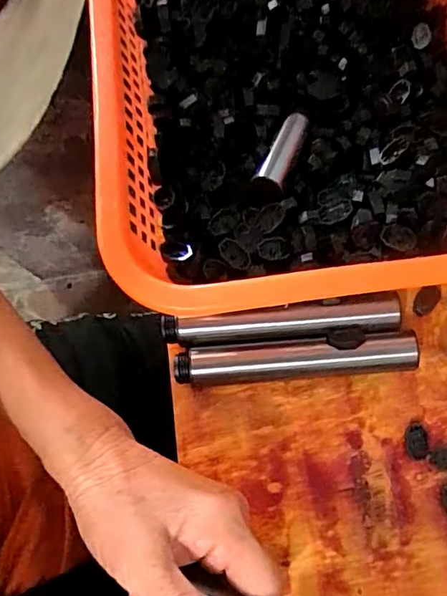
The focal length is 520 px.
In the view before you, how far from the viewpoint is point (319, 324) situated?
12.68 inches

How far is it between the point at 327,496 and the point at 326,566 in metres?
0.040

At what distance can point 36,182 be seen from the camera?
2.656 ft

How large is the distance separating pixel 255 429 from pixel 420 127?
0.733 feet

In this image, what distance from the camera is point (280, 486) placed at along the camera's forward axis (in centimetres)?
31.1

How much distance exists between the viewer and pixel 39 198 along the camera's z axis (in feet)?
2.801

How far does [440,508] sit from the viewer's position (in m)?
0.293

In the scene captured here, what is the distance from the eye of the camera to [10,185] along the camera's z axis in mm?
812

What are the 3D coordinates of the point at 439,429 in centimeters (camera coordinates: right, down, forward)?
(13.8, 8.4, 30.9)

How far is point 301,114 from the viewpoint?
1.172 feet

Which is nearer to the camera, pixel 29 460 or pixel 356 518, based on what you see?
pixel 356 518

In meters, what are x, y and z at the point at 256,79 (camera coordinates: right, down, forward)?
(0.025, -0.147, 0.363)

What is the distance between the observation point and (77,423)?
27.1cm

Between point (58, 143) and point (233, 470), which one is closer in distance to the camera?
point (233, 470)

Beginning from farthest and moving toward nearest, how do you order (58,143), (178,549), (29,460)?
(58,143) > (29,460) > (178,549)

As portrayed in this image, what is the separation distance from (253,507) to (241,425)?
0.050 meters

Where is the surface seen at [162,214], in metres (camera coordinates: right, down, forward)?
(-0.035, -0.050, 0.328)

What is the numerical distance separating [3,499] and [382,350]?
24.5cm

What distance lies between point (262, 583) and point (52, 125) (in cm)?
62.4

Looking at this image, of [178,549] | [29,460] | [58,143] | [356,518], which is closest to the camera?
[178,549]

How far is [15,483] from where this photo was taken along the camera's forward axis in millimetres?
326

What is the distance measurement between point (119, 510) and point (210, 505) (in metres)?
0.042

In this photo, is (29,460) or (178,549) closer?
(178,549)
